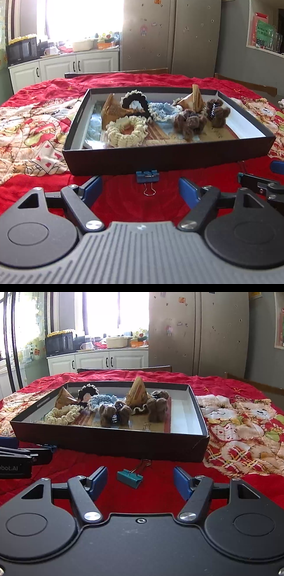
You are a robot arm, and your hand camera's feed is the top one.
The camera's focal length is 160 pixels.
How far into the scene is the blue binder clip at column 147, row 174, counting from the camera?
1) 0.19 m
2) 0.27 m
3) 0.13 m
1
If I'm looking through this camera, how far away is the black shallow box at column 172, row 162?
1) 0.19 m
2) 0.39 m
1
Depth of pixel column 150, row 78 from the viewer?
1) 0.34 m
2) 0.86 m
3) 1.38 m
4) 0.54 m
4
